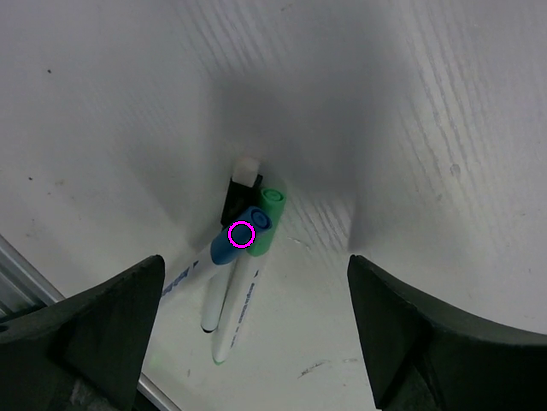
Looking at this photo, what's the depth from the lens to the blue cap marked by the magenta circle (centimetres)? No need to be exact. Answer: 13 centimeters
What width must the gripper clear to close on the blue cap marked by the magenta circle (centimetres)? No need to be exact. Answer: 1 centimeter
